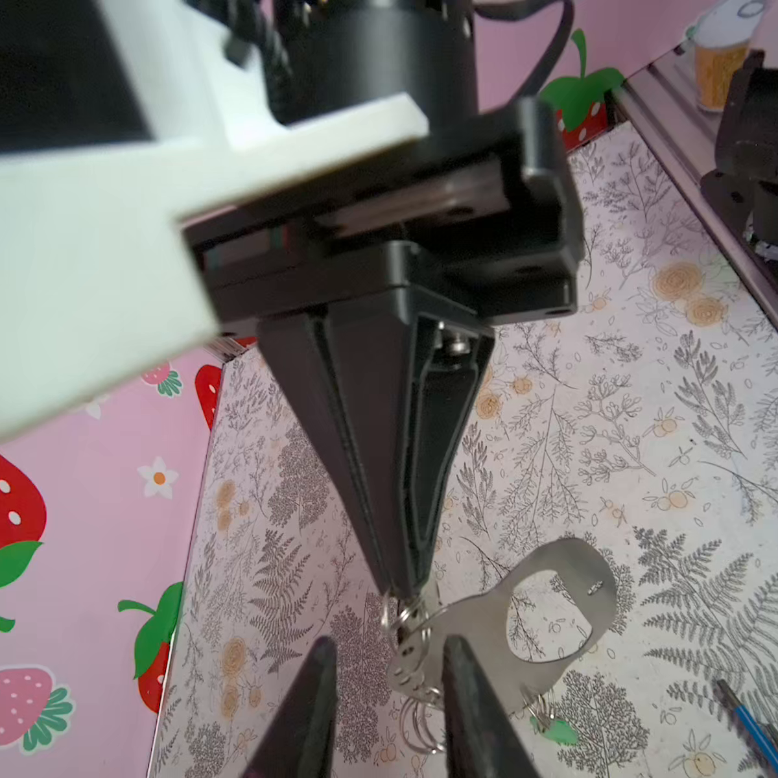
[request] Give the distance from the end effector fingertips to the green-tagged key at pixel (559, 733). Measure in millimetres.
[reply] 298 millimetres
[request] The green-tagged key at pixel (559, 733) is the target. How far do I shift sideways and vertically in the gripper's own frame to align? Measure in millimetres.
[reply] 123 millimetres to the right; 245 millimetres down
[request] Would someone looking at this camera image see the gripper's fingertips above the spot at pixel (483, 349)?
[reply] no
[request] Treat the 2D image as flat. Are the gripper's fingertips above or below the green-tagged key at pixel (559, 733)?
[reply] above
